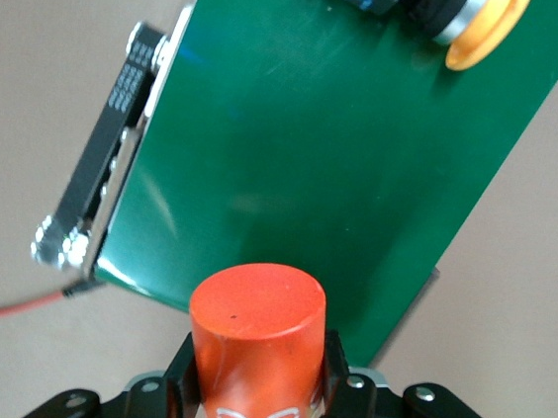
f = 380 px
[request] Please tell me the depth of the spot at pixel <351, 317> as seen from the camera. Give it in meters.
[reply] 0.194 m
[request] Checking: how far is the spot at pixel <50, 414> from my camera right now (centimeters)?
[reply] 10.3 cm
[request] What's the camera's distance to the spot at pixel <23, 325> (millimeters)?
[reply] 271 mm
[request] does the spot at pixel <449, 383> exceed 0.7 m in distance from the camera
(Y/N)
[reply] N
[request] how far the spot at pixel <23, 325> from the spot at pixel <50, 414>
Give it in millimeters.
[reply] 208 mm
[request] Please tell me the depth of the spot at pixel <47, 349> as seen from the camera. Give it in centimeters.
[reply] 27.8 cm
